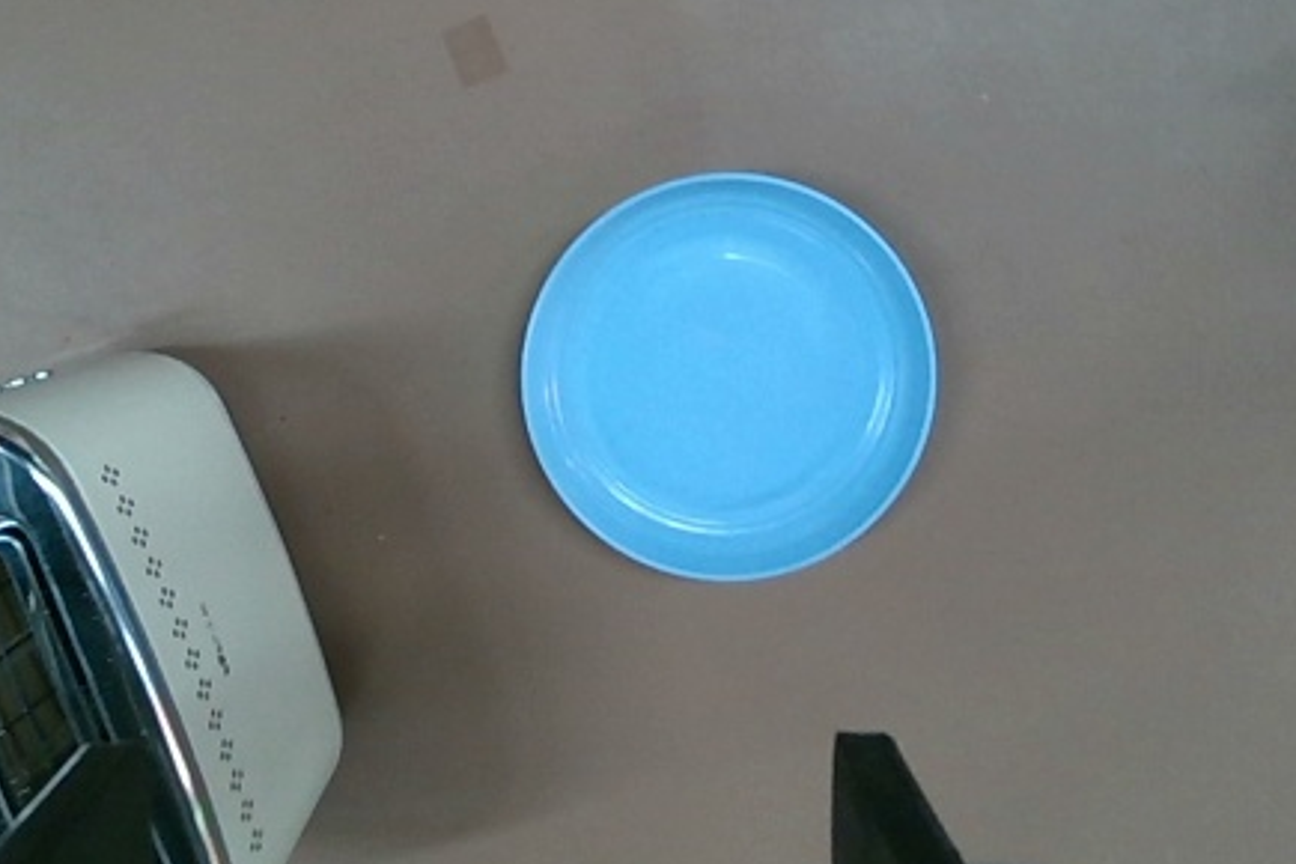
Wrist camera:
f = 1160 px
how wide the blue plate at (731, 335) is? Report lengths in cm. Answer: 19.8 centimeters
what is distance of the toaster at (22, 573) to the camera
Report lengths in cm. Answer: 41.5 centimeters
camera to the blue plate at (731, 335) distance pls
Report lengths in cm. Answer: 56.8 centimeters
